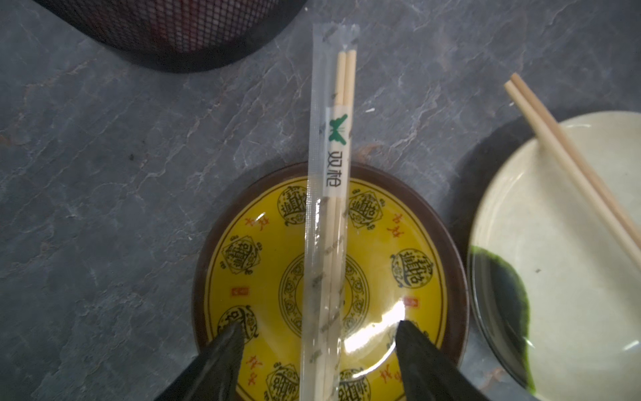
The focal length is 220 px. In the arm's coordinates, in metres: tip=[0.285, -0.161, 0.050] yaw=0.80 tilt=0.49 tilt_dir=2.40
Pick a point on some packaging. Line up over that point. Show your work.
Packaging: pixel (328, 294)
Where the gripper would land: (319, 307)
Offset right in the image ≈ 0.005 m
Offset up in the image ≈ 0.006 m
Image right, in the arm's axes = (cos(yaw), sin(yaw)) = (cos(0.80), sin(0.80)) = (0.697, 0.717)
Image up, in the arm's axes = (-sin(yaw), cos(yaw)) = (-0.717, 0.697)
Move = offset right · image right + offset up · image up = 0.005 · (0.697, 0.717) + 0.006 · (-0.717, 0.697) = (-0.001, 0.008) m
Goal = tip + move = (0.285, -0.161) + (-0.001, 0.008) = (0.284, -0.153) m
Length of the move = √((-0.001)² + 0.008²) = 0.008 m
Lined up to begin with (within 0.02 m)? 0.008 < 0.02, so yes
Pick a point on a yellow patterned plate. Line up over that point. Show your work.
Yellow patterned plate: pixel (404, 269)
Where the gripper would land: (319, 307)
Offset right in the image ≈ 0.050 m
Offset up in the image ≈ 0.014 m
Image right, in the arm's axes = (cos(yaw), sin(yaw)) = (cos(0.80), sin(0.80)) = (0.697, 0.717)
Image up, in the arm's axes = (-sin(yaw), cos(yaw)) = (-0.717, 0.697)
Move = offset right · image right + offset up · image up = 0.050 · (0.697, 0.717) + 0.014 · (-0.717, 0.697) = (0.025, 0.046) m
Goal = tip + move = (0.285, -0.161) + (0.025, 0.046) = (0.310, -0.115) m
Length of the move = √(0.025² + 0.046²) = 0.052 m
Lined up to begin with (within 0.02 m)? 0.052 ≥ 0.02, so no
